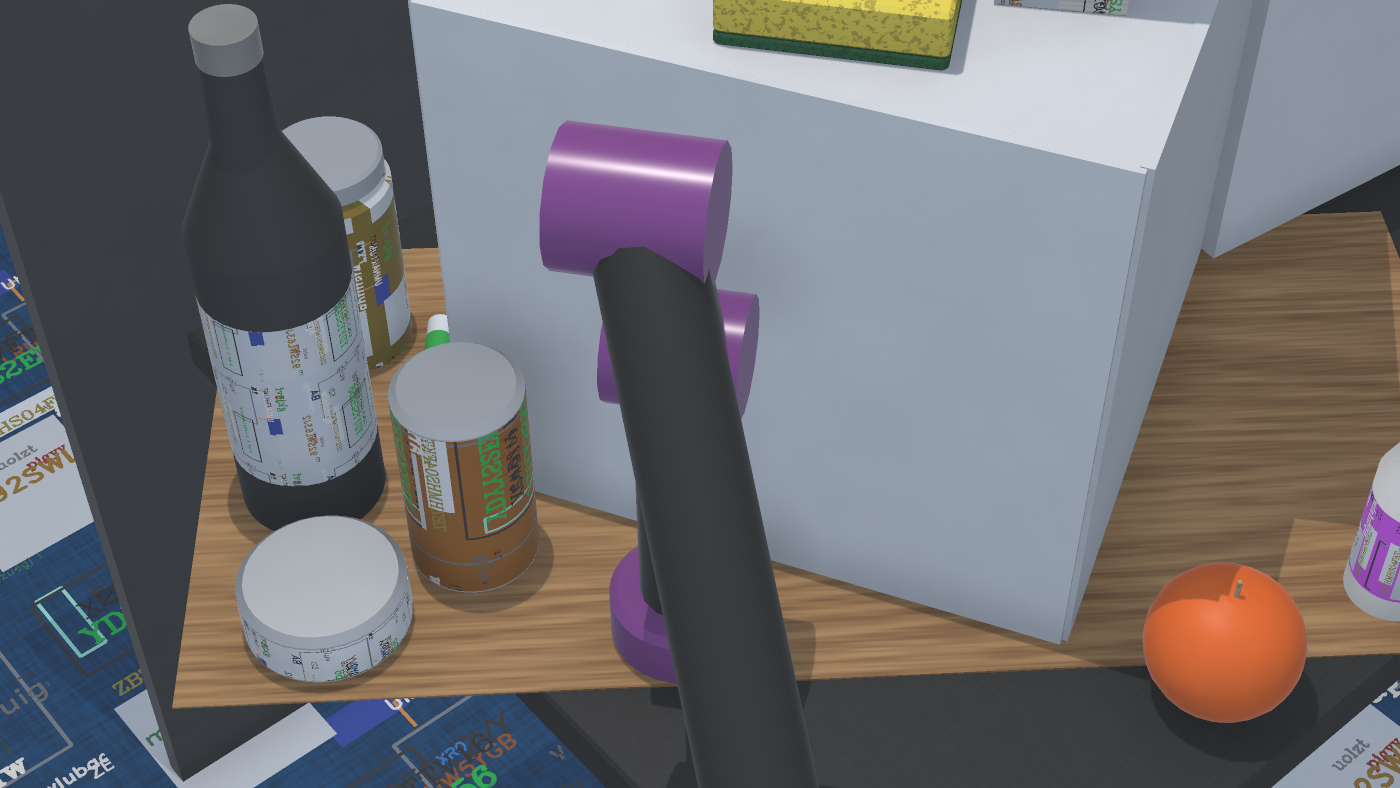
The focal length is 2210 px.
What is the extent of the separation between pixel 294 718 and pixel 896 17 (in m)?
1.181

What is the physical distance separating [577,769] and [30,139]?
75.6cm

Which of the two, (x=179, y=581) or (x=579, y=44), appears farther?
(x=179, y=581)

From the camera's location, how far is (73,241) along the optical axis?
1461 millimetres

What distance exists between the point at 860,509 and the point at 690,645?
12.26 inches

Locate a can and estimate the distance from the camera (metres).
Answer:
(324, 598), 1.081 metres

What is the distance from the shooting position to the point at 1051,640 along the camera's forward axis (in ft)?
3.617

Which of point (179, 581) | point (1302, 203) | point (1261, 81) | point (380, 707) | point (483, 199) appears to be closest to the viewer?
point (483, 199)

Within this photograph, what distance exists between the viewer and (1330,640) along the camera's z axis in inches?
43.43

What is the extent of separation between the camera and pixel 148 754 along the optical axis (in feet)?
6.216

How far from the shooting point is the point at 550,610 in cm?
111.9

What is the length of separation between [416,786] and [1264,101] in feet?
3.236

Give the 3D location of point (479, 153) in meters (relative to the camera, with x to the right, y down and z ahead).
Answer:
(-0.101, -0.110, 1.013)

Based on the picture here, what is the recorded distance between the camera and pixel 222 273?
3.353ft

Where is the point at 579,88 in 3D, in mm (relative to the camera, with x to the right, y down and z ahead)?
(-53, -133, 962)

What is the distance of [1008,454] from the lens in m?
1.021

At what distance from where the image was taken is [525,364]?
1106 mm

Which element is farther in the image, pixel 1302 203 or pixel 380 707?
pixel 380 707
